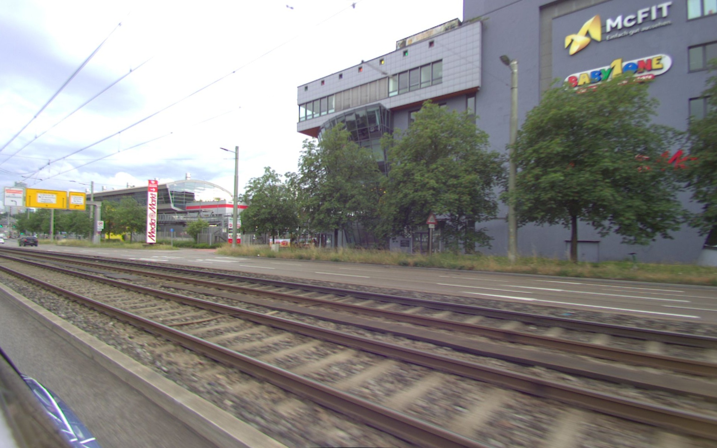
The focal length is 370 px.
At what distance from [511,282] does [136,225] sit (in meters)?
59.9

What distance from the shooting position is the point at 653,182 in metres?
17.3

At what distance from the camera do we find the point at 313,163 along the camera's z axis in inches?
1101

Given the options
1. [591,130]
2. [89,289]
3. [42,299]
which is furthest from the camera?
[591,130]

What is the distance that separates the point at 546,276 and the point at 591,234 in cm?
1551

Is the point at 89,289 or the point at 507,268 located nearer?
the point at 89,289

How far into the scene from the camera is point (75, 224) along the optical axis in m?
76.3

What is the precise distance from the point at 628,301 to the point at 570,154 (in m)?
10.3

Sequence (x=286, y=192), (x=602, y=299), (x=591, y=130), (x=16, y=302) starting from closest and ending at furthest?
1. (x=16, y=302)
2. (x=602, y=299)
3. (x=591, y=130)
4. (x=286, y=192)

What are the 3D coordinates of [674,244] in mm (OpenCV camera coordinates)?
(21873, 1461, 25292)

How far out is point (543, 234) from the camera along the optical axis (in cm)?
3054

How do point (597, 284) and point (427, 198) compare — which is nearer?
point (597, 284)

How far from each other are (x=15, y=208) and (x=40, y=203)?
2.84 meters

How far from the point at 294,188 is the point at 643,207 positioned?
73.8 ft

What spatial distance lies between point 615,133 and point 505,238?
1683 centimetres

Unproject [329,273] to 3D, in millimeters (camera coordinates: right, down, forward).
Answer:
(-1080, 2289, 17151)

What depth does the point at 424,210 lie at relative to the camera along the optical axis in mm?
21483

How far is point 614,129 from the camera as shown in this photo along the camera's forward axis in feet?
56.5

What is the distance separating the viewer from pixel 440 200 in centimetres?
2152

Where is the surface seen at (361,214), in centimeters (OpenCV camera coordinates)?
(63, -57, 2732)

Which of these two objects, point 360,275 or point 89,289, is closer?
point 89,289

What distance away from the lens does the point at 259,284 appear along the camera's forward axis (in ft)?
38.7

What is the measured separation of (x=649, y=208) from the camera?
670 inches
